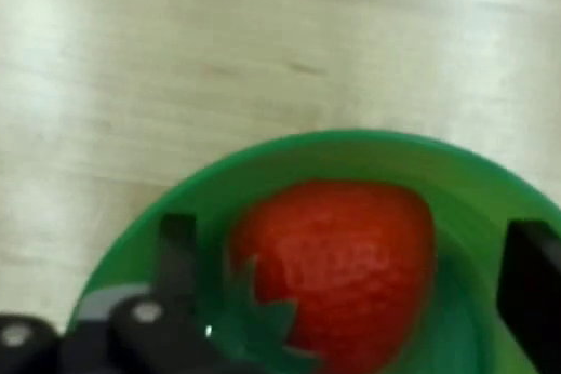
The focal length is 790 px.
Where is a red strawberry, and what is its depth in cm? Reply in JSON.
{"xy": [335, 238], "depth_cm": 16.9}
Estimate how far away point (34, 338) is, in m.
0.110
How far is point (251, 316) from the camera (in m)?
0.176
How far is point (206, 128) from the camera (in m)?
0.201
